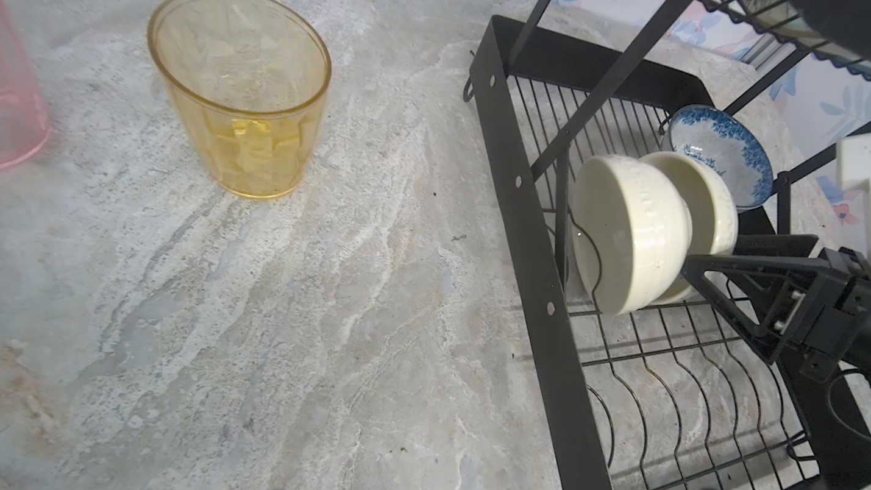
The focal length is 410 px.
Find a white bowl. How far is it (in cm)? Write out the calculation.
Location: (631, 210)
Edges: (624, 156), (639, 307)
Span in pixels = √((639 − 624)² + (307 − 156)²) = 152 px
Physical span ≈ 11.0 cm
Depth = focal length × physical span ÷ span in pixels = 410 × 11.0 ÷ 152 = 29.7 cm
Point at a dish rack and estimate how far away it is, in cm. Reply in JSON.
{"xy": [675, 415], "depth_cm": 35.6}
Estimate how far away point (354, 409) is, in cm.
25.5
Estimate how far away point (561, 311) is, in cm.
26.0
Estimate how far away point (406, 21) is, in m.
0.411
